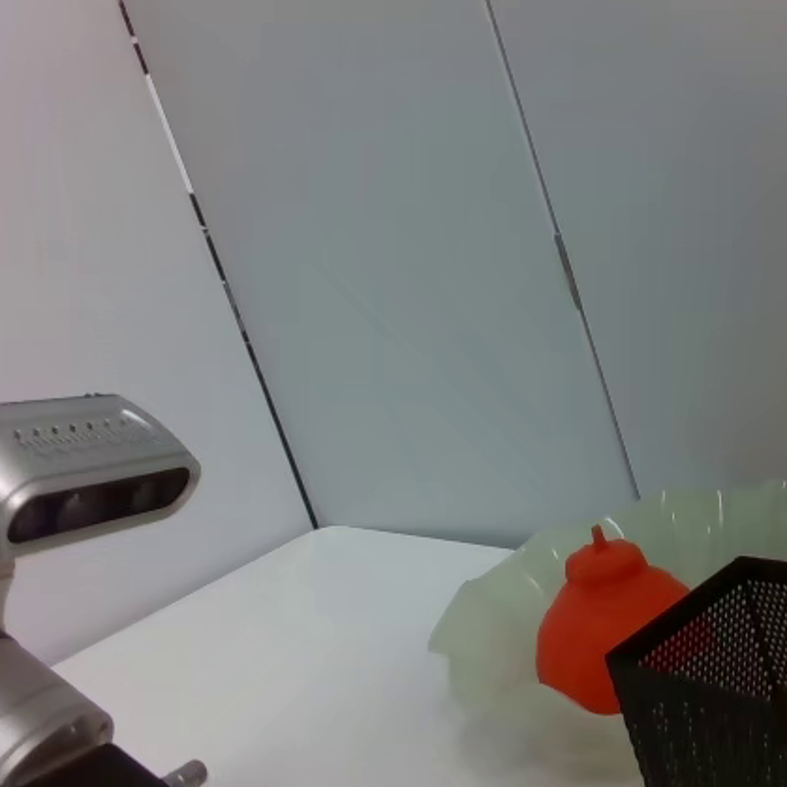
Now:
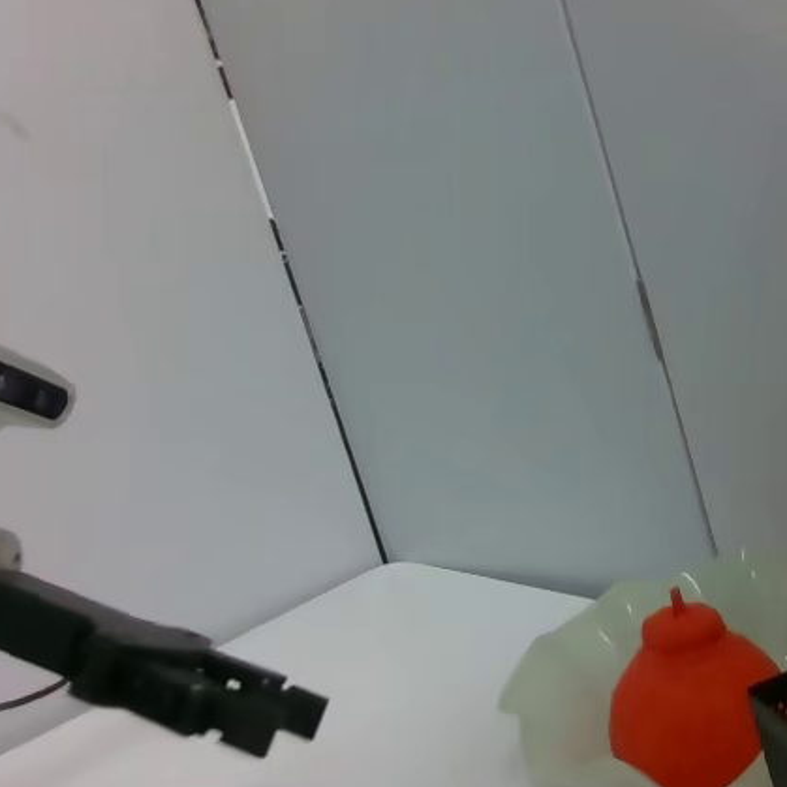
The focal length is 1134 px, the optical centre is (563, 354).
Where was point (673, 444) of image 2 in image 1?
[594, 395]
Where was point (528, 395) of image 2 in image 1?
[453, 355]
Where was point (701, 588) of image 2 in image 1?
[622, 530]
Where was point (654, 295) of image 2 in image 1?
[572, 251]
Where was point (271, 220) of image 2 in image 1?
[191, 195]
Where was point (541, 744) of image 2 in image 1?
[471, 678]
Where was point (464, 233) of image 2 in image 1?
[385, 197]
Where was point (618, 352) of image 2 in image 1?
[539, 308]
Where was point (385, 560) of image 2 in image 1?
[316, 525]
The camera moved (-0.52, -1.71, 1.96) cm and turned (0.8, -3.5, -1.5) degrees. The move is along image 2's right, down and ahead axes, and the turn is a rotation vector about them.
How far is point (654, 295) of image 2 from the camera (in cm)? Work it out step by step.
Same point in image 1: (572, 251)
Lens distortion: small
With the camera's turn undone = (572, 251) rotated by (-0.8, 3.5, 1.5) degrees = (644, 268)
Disparity in y = 268 − 295 = -27 px
Pixels from centre = 268 − 354 = -86 px
Depth = (focal length × move down − pixels from centre × move ahead) / disparity = (1134 × (-1.71) − (-86) × 1.96) / (-27) = (-1939.14 − (-168.56)) / (-27) = -1770.58 / (-27) = 65.6 cm
